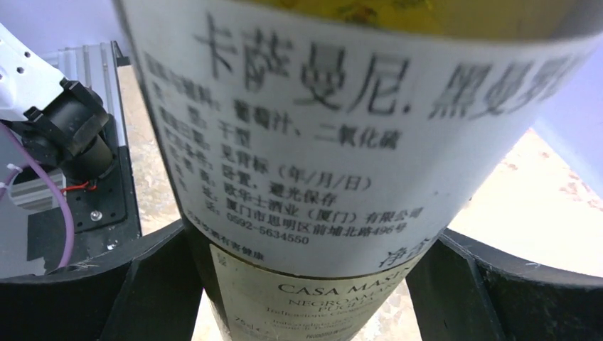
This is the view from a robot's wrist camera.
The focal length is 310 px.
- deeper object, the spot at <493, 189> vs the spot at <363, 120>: The spot at <493, 189>.
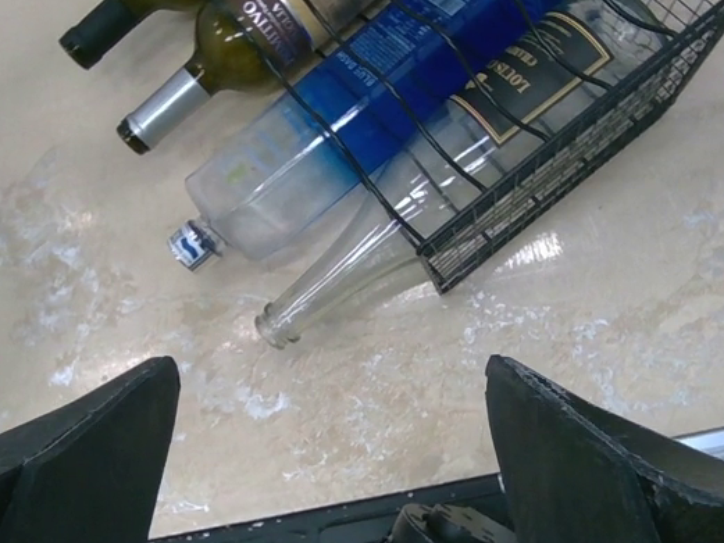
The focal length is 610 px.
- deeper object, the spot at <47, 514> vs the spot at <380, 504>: The spot at <380, 504>.
